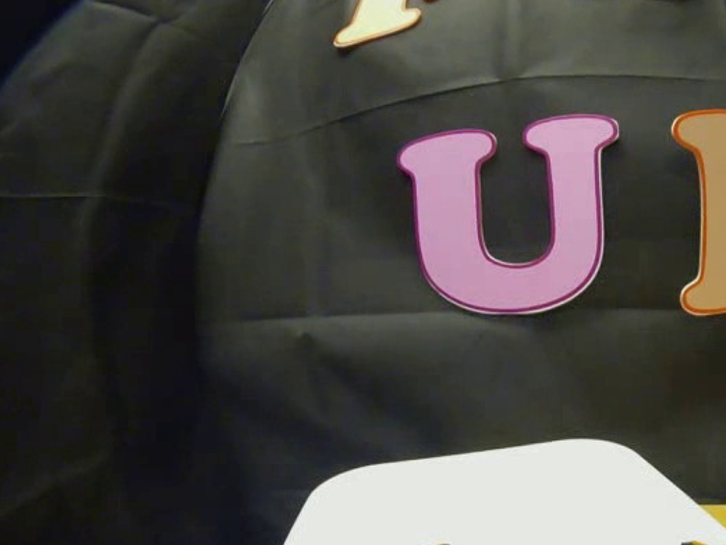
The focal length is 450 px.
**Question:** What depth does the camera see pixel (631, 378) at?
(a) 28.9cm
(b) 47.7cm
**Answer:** b

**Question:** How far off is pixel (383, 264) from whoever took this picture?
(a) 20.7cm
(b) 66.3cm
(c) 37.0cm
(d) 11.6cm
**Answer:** b

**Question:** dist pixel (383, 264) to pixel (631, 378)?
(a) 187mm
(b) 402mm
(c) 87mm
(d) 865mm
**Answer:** b

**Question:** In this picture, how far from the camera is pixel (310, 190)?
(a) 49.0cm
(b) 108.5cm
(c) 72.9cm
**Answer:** c

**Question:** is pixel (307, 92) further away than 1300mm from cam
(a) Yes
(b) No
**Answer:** b

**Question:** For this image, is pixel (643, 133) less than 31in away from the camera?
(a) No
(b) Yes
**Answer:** b

